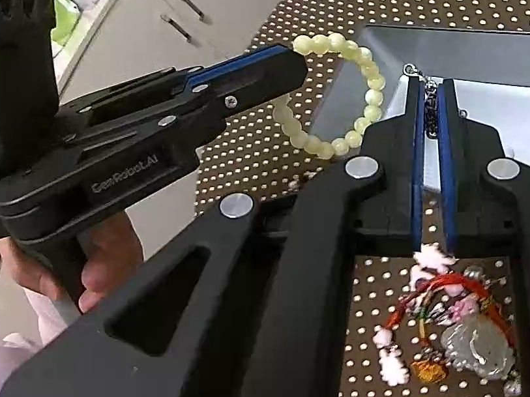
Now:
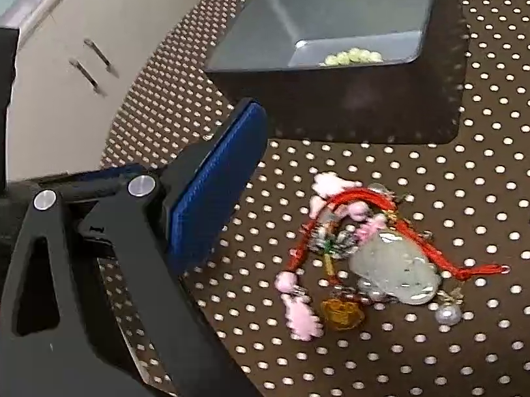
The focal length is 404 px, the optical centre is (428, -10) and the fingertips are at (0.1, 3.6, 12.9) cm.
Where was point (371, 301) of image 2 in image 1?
[454, 366]
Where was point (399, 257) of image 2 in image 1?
[484, 339]
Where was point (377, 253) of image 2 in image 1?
[466, 333]
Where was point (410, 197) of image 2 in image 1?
[503, 280]
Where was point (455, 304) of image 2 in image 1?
[522, 381]
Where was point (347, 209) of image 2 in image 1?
[444, 287]
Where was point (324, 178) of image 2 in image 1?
[426, 251]
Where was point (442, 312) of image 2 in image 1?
[510, 386]
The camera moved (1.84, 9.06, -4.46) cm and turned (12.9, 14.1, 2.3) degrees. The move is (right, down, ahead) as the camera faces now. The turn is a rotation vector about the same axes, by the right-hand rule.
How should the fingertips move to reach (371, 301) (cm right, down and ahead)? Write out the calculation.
In image 1: (454, 366)
Lens distortion: too large to triangulate
Depth by eye ≈ 14.6 cm
Right of the camera ≈ -2.6 cm
Down from the camera ≈ 14.6 cm
From the fingertips = (right, down, depth) − fingertips = (-2.6, 14.6, 14.6) − (0.1, 3.6, 12.9) = (-2.7, 11.0, 1.7) cm
Between the fingers? no
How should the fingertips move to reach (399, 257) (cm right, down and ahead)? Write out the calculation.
In image 1: (484, 339)
Lens distortion: too large to triangulate
Depth by eye ≈ 15.4 cm
Right of the camera ≈ -1.3 cm
Down from the camera ≈ 12.1 cm
From the fingertips = (right, down, depth) − fingertips = (-1.3, 12.1, 15.4) − (0.1, 3.6, 12.9) = (-1.4, 8.5, 2.5) cm
Between the fingers? no
